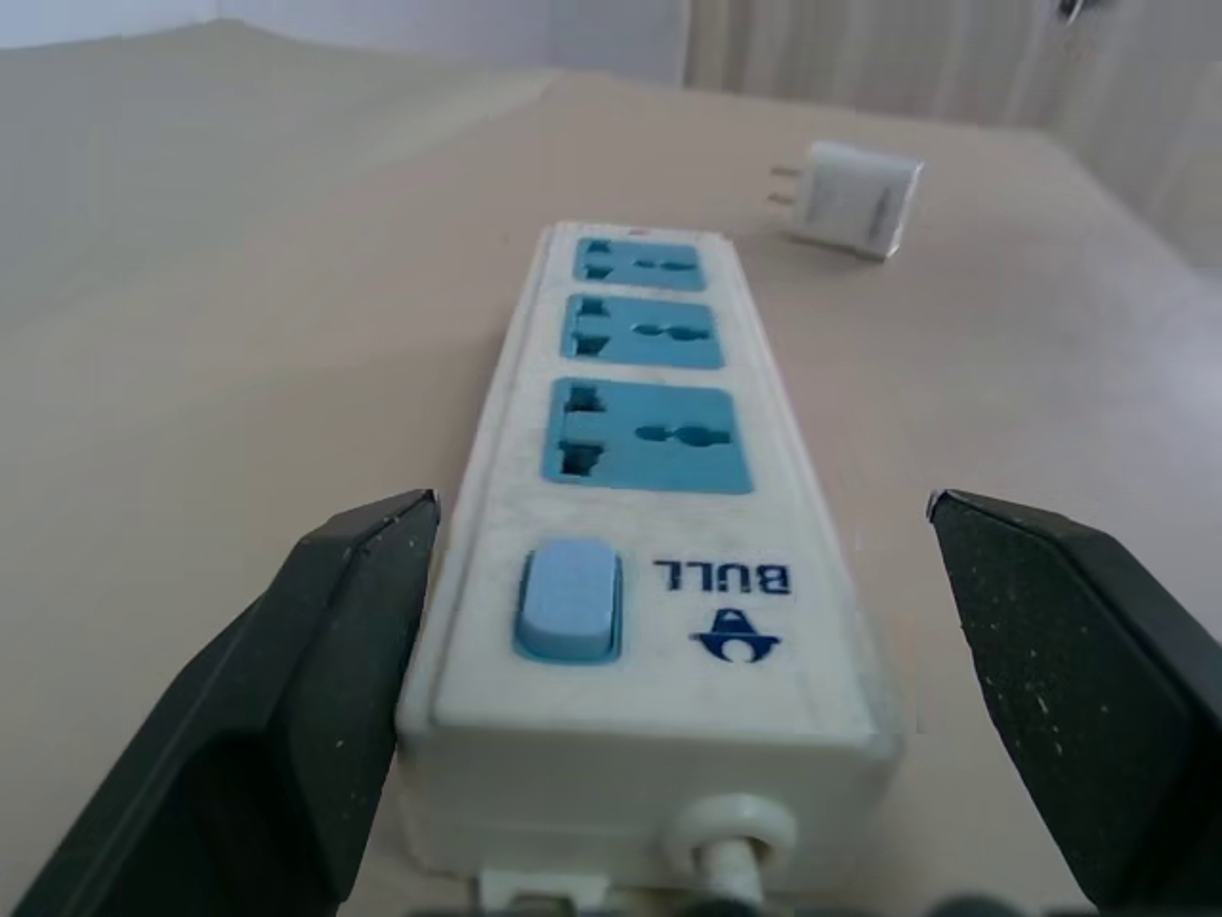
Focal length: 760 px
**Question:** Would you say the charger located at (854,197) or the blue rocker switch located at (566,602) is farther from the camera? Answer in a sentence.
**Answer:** In terms of distance to the camera, between the charger located at (854,197) and the blue rocker switch located at (566,602) the larger belongs to the charger.

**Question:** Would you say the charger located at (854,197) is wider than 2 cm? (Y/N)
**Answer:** Y.

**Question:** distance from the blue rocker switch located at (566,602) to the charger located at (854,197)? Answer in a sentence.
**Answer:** As the crow flies, the blue rocker switch located at (566,602) to the charger located at (854,197) is 0.260 m.

